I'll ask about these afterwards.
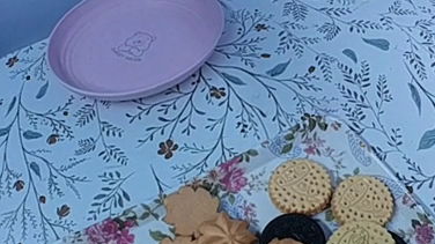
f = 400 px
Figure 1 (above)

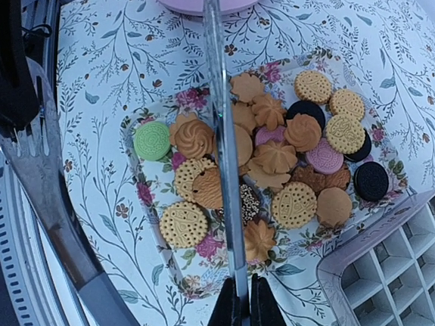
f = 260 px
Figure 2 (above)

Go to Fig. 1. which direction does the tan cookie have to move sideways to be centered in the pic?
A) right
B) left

B

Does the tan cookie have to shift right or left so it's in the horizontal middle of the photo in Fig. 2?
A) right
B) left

B

